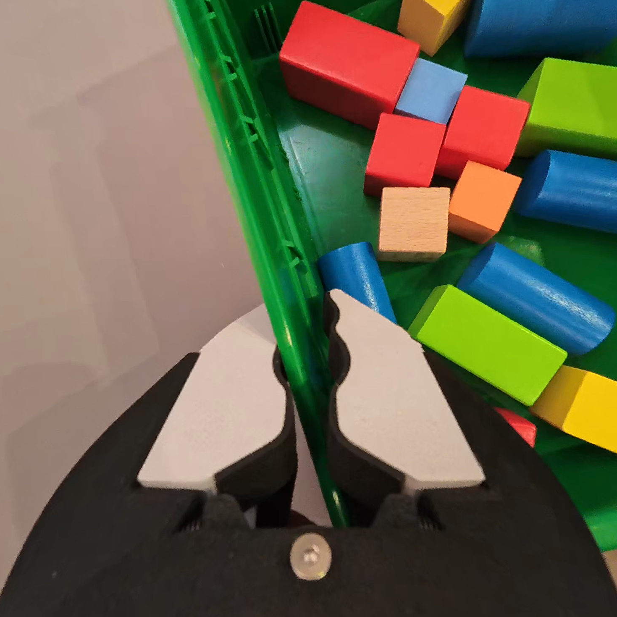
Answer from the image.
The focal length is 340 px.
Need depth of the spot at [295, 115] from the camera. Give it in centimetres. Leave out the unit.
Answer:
19.3
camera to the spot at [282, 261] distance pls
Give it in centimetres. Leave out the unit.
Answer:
11.1
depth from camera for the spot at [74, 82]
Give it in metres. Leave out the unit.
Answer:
0.220
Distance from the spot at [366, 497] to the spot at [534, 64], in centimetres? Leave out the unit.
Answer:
22.4
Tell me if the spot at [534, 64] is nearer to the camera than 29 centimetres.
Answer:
Yes
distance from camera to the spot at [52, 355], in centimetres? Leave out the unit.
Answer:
22.3
